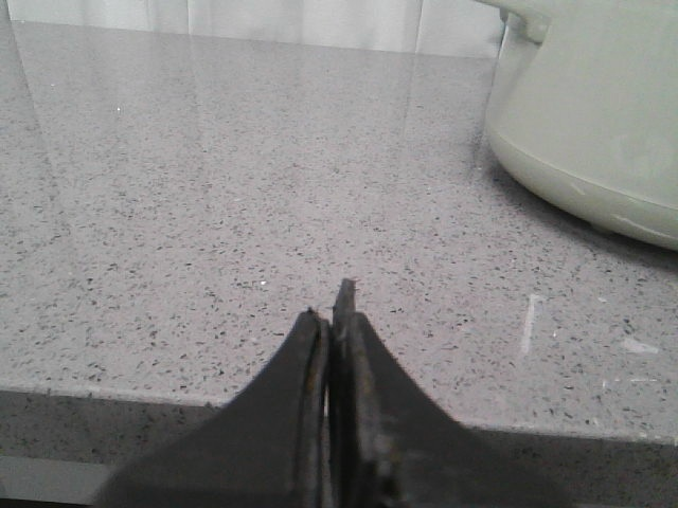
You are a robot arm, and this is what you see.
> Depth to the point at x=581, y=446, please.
About 7.0 inches.
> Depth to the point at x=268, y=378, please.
About 3.4 inches.
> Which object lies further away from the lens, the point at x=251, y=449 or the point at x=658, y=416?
The point at x=658, y=416.
